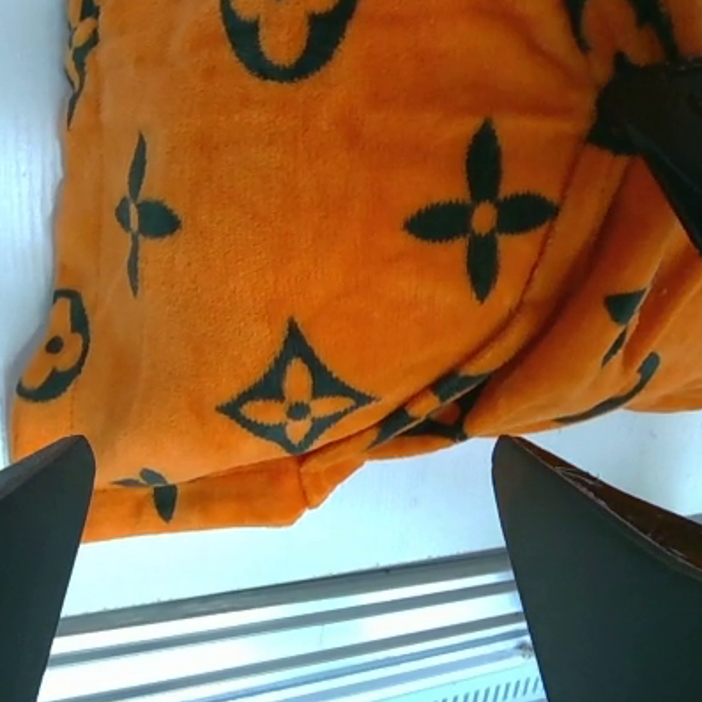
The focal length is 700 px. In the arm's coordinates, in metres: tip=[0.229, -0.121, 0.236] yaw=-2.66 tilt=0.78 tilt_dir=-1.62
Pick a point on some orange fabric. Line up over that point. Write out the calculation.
Orange fabric: at (358, 232)
Spot straight below the gripper: (88, 320)
Error right in the image ≈ 0.068 m
Error up in the image ≈ 0.042 m
Image right, in the arm's axes = (cos(yaw), sin(yaw)) = (cos(-2.66), sin(-2.66)) = (-0.886, -0.463)
Image up, in the arm's axes = (-sin(yaw), cos(yaw)) = (0.463, -0.886)
Move = error right × image right + error up × image up = 0.068 × (-0.886, -0.463) + 0.042 × (0.463, -0.886) = (-0.041, -0.069) m
Goal = tip + move = (0.229, -0.121) + (-0.041, -0.069) = (0.188, -0.190) m
Length of the move = √((-0.041)² + (-0.069)²) = 0.080 m
Lined up to begin with (within 0.02 m)? 0.080 ≥ 0.02, so no
